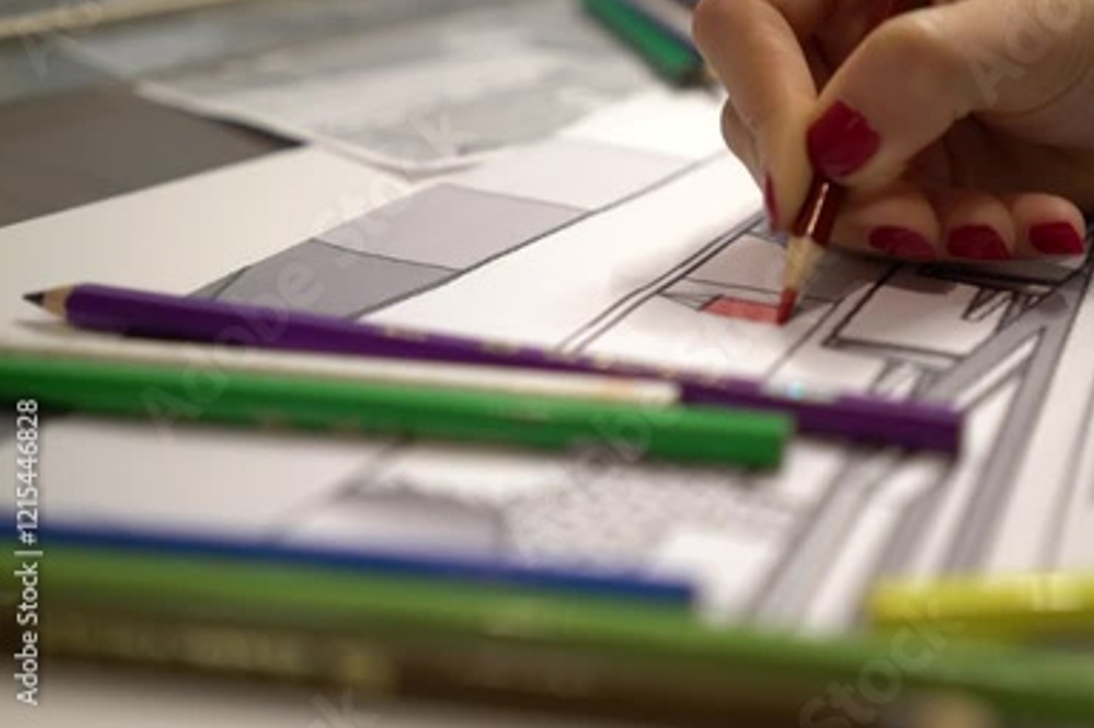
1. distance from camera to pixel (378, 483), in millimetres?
314 millimetres
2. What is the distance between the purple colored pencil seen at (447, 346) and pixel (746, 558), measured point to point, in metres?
0.067 metres
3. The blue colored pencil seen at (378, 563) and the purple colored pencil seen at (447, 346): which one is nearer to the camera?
the blue colored pencil
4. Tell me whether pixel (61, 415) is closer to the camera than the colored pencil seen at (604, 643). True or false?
false
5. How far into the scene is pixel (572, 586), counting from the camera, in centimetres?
28.2 centimetres
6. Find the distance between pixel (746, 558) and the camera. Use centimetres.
30.2 centimetres
